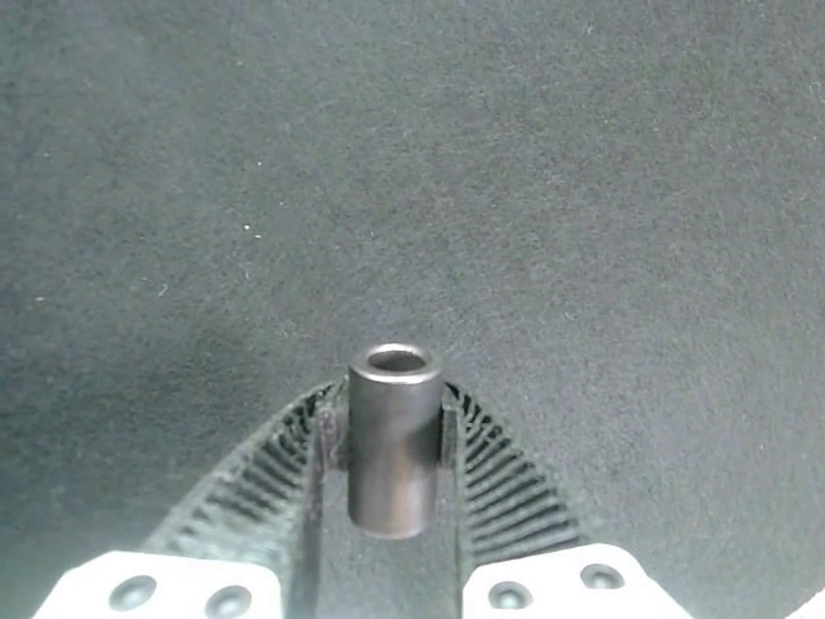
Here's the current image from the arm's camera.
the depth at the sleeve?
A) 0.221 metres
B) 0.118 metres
B) 0.118 metres
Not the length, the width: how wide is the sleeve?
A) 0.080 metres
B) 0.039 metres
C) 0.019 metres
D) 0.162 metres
C) 0.019 metres
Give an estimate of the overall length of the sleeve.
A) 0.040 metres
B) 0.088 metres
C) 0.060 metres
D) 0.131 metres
A) 0.040 metres
